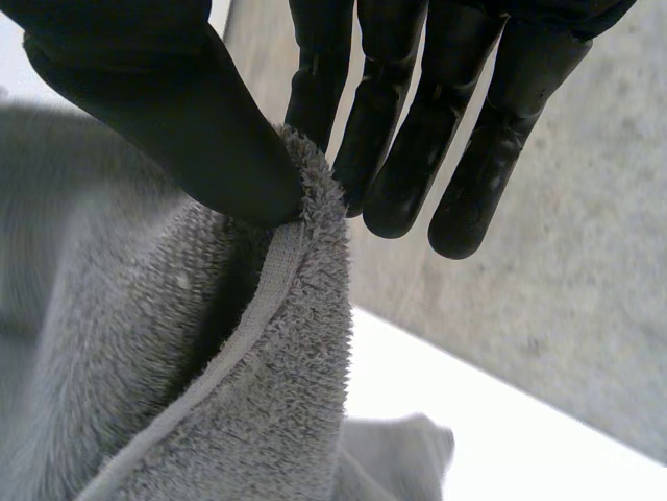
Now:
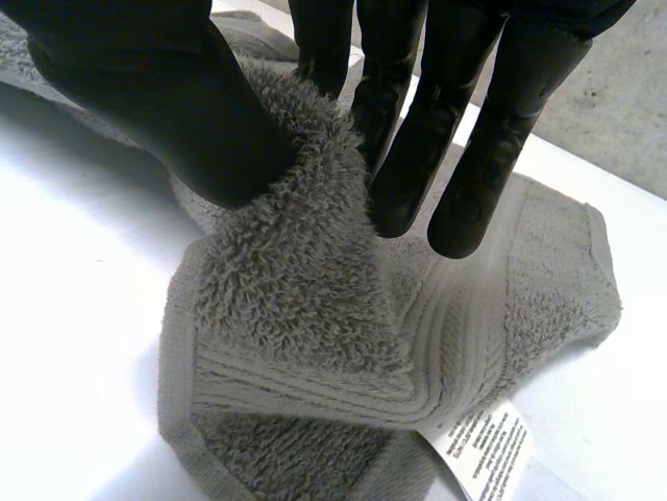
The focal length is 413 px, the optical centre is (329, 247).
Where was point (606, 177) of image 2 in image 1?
[566, 427]
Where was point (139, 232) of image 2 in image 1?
out of view
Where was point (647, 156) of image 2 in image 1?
[597, 401]
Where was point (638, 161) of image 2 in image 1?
[590, 405]
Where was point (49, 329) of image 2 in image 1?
out of view
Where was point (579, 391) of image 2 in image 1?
out of view
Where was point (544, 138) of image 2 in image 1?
[501, 379]
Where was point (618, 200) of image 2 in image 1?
[584, 469]
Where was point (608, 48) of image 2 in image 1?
[539, 307]
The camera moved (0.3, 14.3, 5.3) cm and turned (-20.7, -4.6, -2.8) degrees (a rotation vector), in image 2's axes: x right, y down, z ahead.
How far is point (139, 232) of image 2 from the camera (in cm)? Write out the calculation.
Match in image 1: out of view, so can't triangulate
Estimated depth: about 17.0 cm
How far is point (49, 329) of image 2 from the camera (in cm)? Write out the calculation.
Match in image 1: out of view, so can't triangulate
Estimated depth: about 12.7 cm
